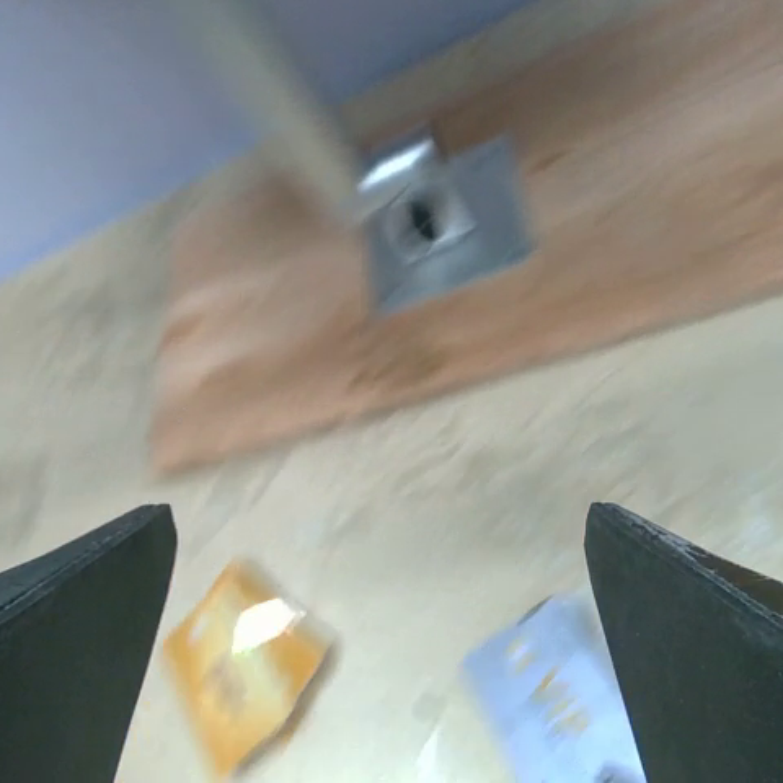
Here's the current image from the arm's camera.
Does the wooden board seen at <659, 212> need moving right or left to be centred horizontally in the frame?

Left

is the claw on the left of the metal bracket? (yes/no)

Yes

